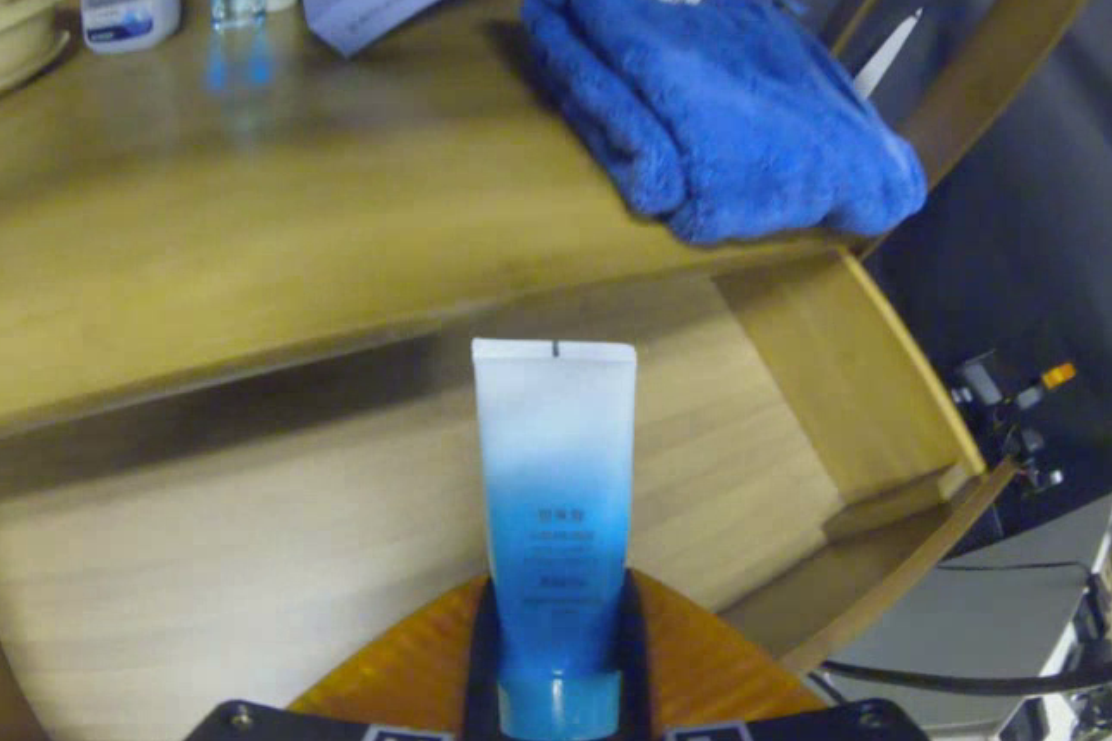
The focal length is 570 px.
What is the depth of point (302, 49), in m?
0.237
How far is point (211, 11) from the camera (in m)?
0.247
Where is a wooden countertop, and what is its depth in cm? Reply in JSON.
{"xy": [173, 231], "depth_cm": 15.5}
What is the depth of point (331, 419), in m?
0.260
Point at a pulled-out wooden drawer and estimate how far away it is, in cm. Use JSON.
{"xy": [207, 559], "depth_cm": 20.6}
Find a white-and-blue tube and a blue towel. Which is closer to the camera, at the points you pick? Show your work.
White-and-blue tube: pixel (554, 490), depth: about 12.1 cm
Blue towel: pixel (721, 114), depth: about 18.6 cm
Depths: 12.1 < 18.6
Answer: white-and-blue tube
